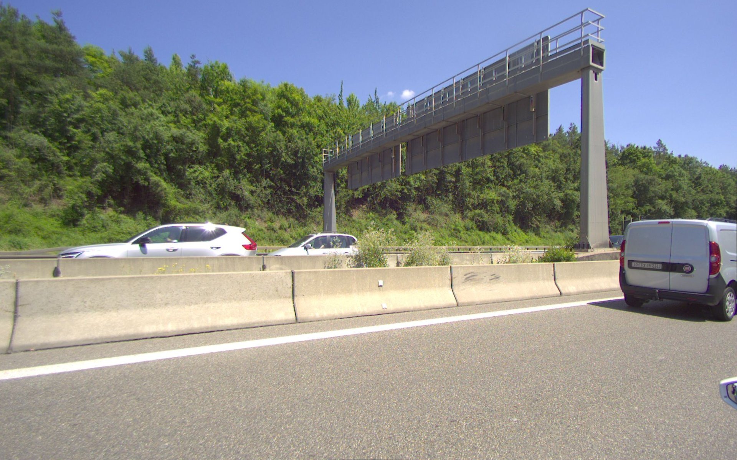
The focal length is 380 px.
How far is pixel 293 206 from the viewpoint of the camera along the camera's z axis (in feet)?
123

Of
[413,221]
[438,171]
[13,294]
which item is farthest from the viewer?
[438,171]

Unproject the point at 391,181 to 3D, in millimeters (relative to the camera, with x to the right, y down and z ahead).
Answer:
(2168, -5219, 40334)

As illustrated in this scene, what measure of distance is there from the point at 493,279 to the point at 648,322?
3034 millimetres

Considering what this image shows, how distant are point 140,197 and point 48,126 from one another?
8.00 metres

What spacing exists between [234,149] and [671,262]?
32.2 metres

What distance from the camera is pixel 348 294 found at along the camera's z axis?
687 centimetres

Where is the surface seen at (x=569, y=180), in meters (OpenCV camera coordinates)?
(30.04, -7.64, 57.24)

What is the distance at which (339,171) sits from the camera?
38251 millimetres

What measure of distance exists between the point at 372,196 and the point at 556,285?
36543 mm

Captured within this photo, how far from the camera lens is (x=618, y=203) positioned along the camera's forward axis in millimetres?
62895

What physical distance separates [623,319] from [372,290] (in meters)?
4.55

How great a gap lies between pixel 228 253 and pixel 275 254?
183 centimetres

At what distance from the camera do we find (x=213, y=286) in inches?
227

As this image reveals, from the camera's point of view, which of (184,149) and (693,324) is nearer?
(693,324)

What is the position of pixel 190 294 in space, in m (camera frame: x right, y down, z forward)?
(-2.66, 0.87, 5.57)

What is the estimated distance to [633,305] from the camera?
8112 millimetres

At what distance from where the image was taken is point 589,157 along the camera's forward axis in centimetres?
1241

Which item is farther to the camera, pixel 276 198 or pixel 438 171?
pixel 438 171

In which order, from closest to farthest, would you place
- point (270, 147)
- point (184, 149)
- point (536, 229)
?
point (184, 149) → point (270, 147) → point (536, 229)

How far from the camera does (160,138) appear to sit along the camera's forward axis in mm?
30728

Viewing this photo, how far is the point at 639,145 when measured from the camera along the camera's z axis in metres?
76.9

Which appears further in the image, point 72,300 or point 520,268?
point 520,268
